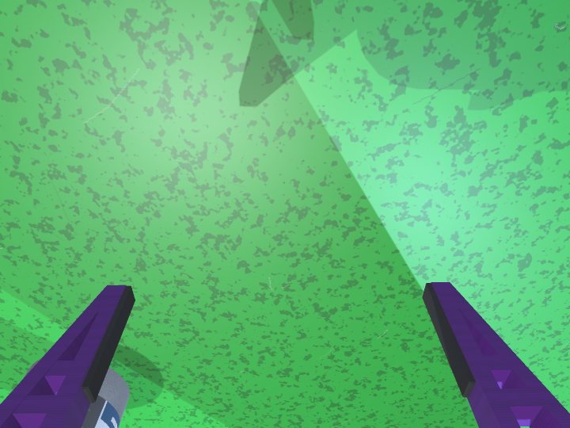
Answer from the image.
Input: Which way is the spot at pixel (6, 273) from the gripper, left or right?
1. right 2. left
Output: 2. left
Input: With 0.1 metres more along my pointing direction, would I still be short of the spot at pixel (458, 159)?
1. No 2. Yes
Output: 1. No
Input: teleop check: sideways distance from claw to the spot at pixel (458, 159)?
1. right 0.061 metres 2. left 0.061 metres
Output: 1. right 0.061 metres
